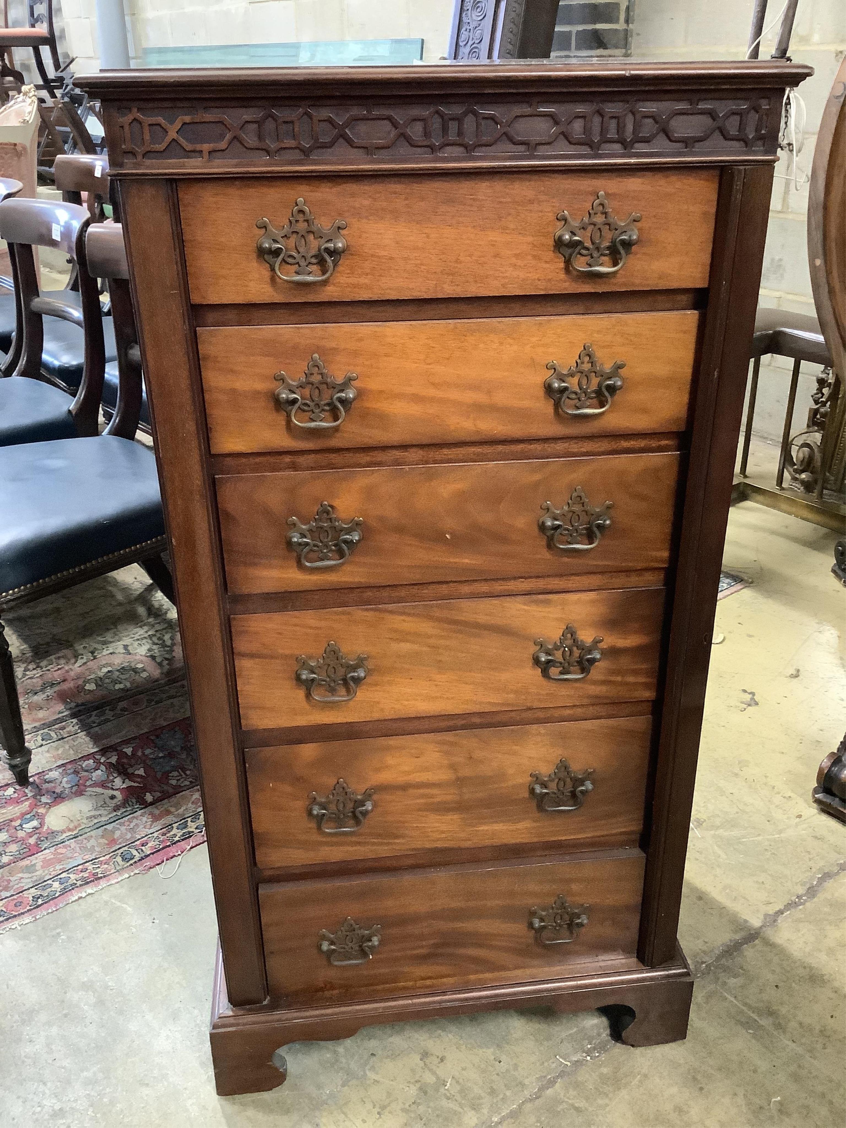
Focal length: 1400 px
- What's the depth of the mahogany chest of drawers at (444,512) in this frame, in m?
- 1.373 metres
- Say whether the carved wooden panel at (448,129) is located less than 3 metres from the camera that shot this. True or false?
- true
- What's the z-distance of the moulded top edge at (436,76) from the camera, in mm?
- 1193 millimetres
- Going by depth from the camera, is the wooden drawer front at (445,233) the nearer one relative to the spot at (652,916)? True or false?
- true
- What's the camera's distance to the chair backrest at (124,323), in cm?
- 226.2 centimetres
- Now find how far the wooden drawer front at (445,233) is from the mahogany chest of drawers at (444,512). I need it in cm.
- 27.2 centimetres
